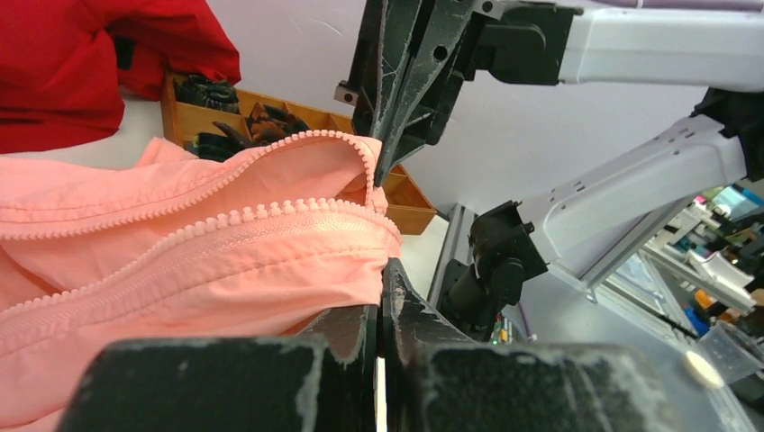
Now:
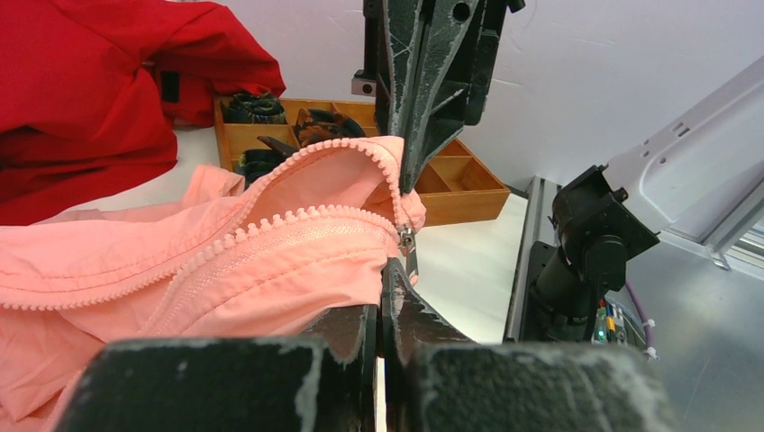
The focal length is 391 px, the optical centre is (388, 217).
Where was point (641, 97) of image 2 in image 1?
[550, 151]
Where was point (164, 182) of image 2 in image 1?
[100, 148]
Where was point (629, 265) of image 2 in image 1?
[524, 285]
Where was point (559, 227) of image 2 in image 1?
[476, 246]
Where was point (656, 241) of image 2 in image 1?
[546, 270]
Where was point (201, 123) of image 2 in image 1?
[146, 96]
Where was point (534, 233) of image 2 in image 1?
[451, 252]
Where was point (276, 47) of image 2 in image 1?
[233, 36]
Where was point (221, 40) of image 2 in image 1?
[190, 21]
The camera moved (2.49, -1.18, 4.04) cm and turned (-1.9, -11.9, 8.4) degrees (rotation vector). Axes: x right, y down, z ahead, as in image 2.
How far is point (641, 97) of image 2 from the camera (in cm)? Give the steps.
Same point in image 1: (550, 151)
Lens distortion: small
With the camera's turn undone = (550, 151) rotated by (1.9, 11.9, -8.4) degrees = (643, 97)
Parallax in x = 643 − 641 = 2 px, too small to triangulate
Depth ≈ 56.7 cm
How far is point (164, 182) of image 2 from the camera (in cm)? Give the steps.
Same point in image 1: (100, 148)
Lens distortion: small
With the camera's turn undone = (100, 148) rotated by (1.9, 11.9, -8.4) degrees = (202, 176)
Parallax in x = 202 − 164 = 38 px
Pixels from centre = 202 − 388 = -186 px
Depth = (focal length × move right − pixels from centre × move ahead) ÷ parallax = (391 × 2.49 − (-186) × 4.04) ÷ 38 = (973.59 − (-751.44)) ÷ 38 = 1725.03 ÷ 38 = 45.4 cm
